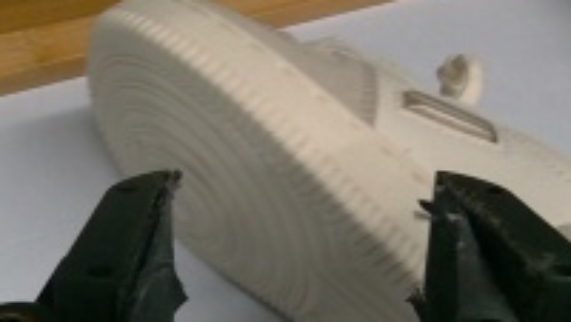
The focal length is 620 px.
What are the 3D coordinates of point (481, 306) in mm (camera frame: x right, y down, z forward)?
(25, 19, 79)

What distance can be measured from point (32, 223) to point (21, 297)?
0.03 m

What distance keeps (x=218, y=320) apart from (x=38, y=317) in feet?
0.37

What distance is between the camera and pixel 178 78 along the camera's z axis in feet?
0.46

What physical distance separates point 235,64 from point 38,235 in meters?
0.09

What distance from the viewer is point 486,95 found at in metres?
0.26

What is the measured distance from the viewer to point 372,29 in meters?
0.27

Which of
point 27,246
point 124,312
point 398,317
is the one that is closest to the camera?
point 124,312

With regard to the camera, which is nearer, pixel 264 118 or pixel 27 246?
pixel 264 118

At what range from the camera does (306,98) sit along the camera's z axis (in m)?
0.13

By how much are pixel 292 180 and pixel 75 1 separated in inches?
5.98

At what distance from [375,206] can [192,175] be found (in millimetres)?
53

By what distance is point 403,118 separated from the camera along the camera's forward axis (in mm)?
141

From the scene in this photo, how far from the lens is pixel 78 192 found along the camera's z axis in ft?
0.63

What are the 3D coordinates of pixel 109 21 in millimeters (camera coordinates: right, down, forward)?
(-43, -34, 148)

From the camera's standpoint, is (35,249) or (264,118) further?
(35,249)

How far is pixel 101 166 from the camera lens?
0.20 metres

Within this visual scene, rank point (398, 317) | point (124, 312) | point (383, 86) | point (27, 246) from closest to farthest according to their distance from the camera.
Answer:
1. point (124, 312)
2. point (398, 317)
3. point (383, 86)
4. point (27, 246)

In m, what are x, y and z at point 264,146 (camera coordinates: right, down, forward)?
(-0.005, -0.003, 0.132)

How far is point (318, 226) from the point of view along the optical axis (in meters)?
0.14

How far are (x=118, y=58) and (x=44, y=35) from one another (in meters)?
0.08

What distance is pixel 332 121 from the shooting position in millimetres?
132

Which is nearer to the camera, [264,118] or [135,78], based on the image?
[264,118]
